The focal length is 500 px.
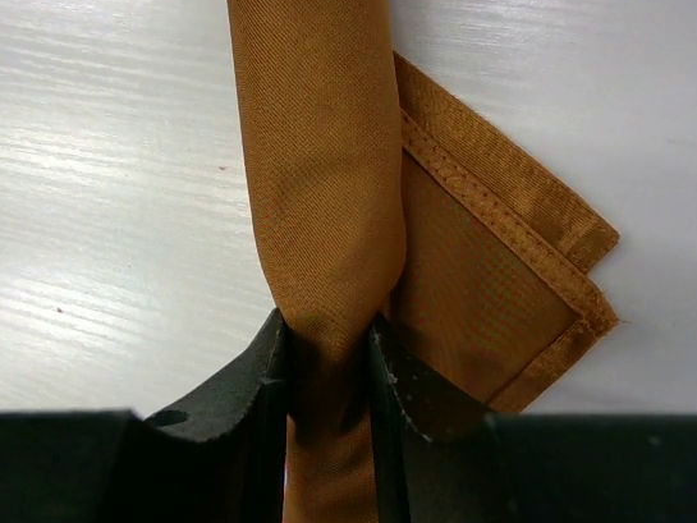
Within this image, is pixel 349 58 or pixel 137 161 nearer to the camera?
pixel 349 58

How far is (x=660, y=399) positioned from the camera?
130 mm

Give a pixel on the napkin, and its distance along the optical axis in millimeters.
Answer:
(324, 182), 119 millimeters

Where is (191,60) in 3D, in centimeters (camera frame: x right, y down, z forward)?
(-4.9, -6.2, 15.3)

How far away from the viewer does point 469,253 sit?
0.129 metres

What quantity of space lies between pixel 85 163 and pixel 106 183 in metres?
0.012

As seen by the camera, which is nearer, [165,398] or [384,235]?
[384,235]

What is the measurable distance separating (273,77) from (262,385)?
0.072 m

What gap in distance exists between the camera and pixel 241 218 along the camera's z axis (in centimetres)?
15.9

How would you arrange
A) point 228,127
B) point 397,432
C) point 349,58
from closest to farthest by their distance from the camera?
1. point 397,432
2. point 349,58
3. point 228,127

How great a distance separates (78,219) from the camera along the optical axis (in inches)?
7.12

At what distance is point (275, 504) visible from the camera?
10.0 cm

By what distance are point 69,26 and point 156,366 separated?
0.401ft

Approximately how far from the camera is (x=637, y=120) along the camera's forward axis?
0.119 meters

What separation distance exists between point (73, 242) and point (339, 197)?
121 millimetres

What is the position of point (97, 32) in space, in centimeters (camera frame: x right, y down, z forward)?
(-8.3, -7.6, 16.1)

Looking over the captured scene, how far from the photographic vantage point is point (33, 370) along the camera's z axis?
20.6 cm

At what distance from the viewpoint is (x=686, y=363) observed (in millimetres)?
127
